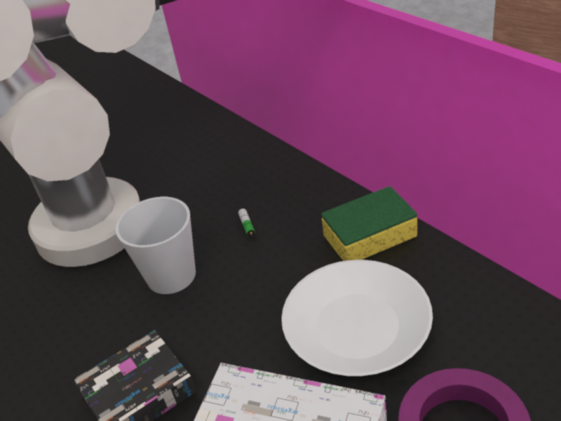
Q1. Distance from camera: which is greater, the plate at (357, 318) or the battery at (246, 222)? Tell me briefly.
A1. The battery is deeper.

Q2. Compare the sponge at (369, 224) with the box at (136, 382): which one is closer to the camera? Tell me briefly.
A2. That's the box.

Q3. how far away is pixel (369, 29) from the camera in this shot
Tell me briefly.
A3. Approximately 1.043 metres.

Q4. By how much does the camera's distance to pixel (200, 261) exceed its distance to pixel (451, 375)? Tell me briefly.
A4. by 0.195 metres

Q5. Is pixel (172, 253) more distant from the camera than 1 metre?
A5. Nope

